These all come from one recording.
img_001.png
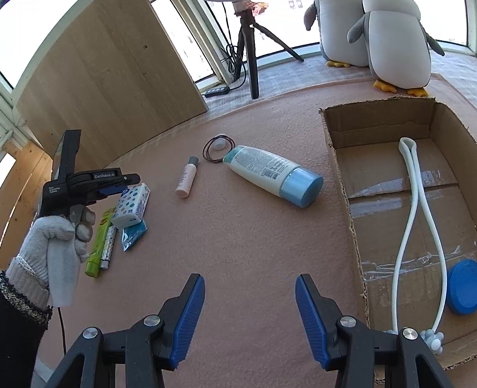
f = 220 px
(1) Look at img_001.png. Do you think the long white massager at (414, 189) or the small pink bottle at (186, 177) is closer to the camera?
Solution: The long white massager.
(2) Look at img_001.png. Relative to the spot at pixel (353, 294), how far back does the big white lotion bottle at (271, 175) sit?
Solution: 3.2 in.
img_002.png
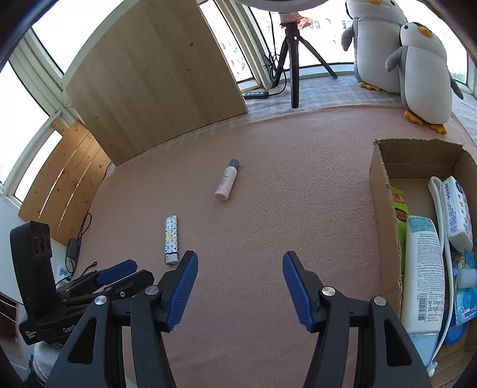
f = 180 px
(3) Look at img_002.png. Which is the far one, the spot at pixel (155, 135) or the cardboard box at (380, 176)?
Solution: The spot at pixel (155, 135).
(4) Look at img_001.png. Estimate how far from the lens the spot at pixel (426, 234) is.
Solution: 5.8 in.
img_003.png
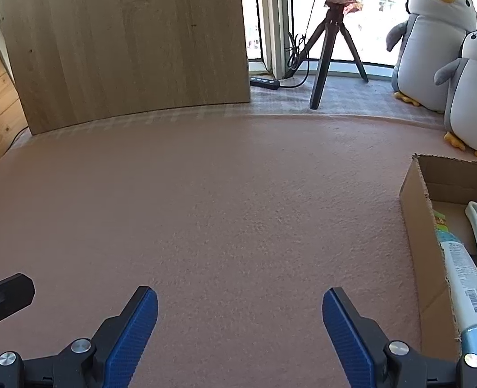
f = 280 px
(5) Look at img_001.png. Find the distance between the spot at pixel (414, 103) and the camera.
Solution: 6.9 in.
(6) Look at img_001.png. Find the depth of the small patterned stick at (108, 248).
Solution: 12.6 in.
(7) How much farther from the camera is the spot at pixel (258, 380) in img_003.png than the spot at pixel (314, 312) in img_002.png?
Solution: 4.5 in.
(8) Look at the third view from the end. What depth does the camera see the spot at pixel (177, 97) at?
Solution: 16.9 in.
